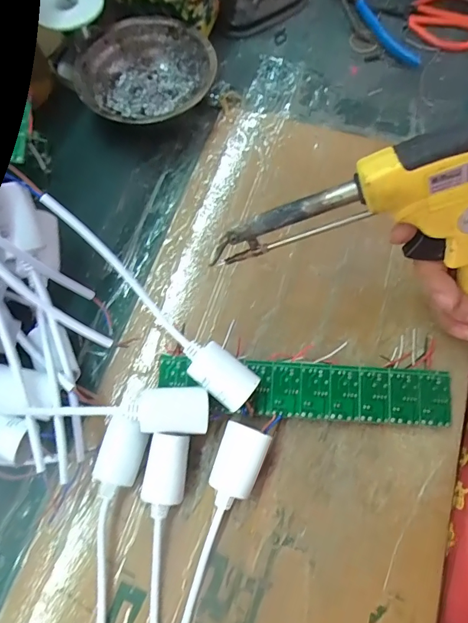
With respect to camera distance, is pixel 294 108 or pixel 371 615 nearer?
pixel 371 615

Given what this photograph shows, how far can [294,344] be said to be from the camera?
32.9cm

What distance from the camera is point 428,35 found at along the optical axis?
0.434 metres

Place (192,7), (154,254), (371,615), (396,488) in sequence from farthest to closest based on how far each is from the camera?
1. (192,7)
2. (154,254)
3. (396,488)
4. (371,615)

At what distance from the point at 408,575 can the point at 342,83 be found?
425mm

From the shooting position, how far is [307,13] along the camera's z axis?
0.449 m

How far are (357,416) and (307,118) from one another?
11.02 inches

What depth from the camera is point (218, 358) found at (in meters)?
0.287

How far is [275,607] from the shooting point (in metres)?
0.268

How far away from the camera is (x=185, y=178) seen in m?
0.392

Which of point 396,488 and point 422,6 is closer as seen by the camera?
point 396,488

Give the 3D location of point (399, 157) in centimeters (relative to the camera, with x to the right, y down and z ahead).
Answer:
(9.0, -8.4, 23.4)

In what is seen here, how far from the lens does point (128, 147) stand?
40.0cm

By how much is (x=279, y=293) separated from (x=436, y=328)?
12.2cm

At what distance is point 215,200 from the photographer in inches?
15.01

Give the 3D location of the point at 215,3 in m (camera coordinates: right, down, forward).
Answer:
(-0.019, -0.304, 0.426)

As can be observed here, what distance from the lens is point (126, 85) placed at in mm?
408

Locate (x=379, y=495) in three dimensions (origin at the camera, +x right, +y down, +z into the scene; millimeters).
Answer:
(101, 127, 294)

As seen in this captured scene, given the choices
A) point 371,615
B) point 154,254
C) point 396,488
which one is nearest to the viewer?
point 371,615

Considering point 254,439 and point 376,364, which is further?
point 376,364

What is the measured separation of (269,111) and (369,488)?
0.343 m

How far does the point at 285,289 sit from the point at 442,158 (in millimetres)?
151

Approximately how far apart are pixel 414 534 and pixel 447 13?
1.605ft
